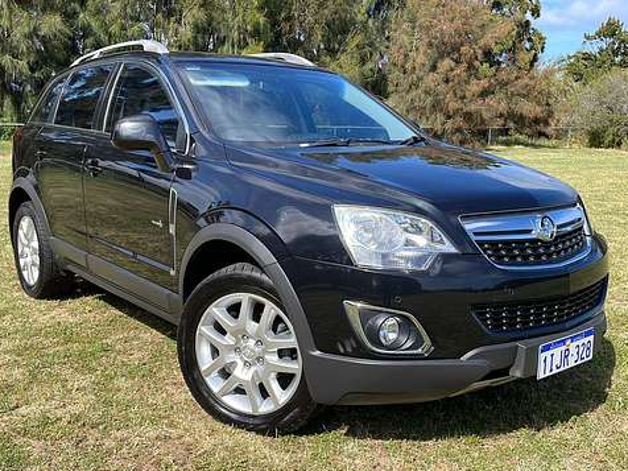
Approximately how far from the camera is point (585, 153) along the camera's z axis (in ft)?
103

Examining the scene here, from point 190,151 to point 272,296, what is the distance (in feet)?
3.13

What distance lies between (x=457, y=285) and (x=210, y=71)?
205 centimetres

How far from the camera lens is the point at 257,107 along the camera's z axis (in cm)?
389

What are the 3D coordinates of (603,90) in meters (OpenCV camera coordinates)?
(15.67, -7.85, 38.63)

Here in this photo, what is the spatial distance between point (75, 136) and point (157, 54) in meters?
0.86

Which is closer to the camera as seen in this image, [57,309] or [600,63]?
[57,309]

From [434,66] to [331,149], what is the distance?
29.5m

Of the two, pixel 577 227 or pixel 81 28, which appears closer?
pixel 577 227

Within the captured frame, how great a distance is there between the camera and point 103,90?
4513mm

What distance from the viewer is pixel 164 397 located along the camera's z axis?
3.60 m

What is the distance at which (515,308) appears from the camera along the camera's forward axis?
290 centimetres

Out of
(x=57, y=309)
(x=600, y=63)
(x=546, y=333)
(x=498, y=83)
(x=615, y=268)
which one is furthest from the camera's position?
(x=600, y=63)

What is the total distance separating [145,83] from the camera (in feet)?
13.5

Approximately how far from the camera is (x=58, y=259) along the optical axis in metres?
4.90

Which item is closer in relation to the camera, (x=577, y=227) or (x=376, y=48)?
(x=577, y=227)

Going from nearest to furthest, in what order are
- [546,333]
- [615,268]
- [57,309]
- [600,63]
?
[546,333], [57,309], [615,268], [600,63]

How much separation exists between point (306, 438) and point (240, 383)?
39 centimetres

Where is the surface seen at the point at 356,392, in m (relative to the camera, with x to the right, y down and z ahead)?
(0.17, 0.63, 2.84)

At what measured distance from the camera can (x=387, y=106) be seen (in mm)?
4805

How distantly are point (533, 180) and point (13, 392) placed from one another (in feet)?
9.23

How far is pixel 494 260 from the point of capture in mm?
2854

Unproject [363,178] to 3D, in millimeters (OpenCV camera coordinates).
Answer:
(210, -240, 3020)
